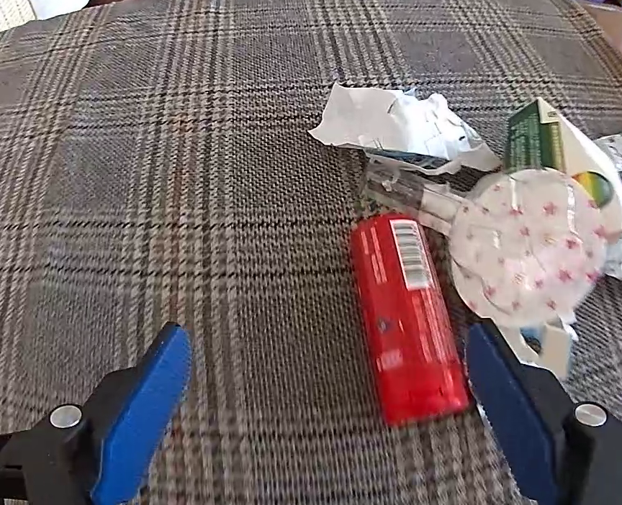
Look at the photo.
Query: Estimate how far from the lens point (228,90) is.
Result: Point (228,90) sits about 28.0 centimetres away.
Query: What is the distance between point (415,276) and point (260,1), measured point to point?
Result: It's about 28.7 centimetres.
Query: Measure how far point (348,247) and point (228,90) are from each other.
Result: Just about 14.1 centimetres.
